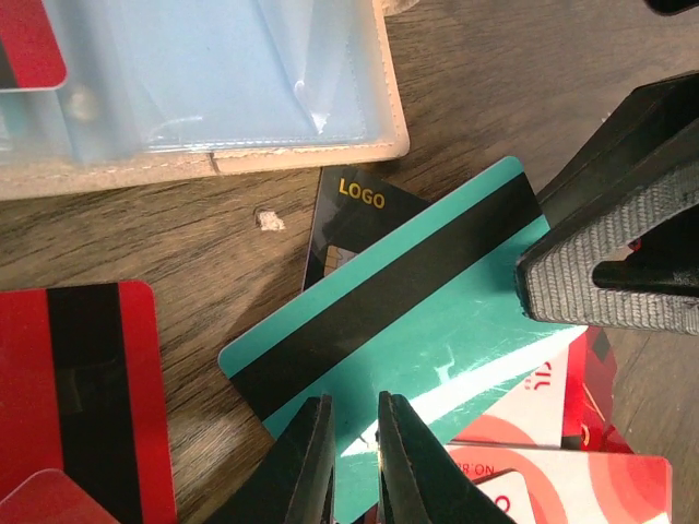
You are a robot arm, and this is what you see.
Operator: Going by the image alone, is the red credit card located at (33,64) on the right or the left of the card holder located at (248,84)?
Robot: Left
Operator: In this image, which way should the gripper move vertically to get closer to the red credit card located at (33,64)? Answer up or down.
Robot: Up
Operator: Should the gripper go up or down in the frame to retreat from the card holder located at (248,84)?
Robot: Down
